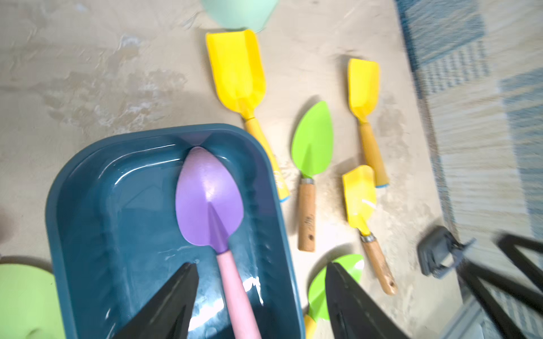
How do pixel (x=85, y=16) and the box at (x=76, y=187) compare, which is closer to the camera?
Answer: the box at (x=76, y=187)
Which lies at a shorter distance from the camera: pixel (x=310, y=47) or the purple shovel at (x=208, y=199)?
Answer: the purple shovel at (x=208, y=199)
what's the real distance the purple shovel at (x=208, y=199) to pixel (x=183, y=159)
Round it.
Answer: approx. 5 cm
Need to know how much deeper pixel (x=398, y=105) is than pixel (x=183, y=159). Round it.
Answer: approx. 18 cm
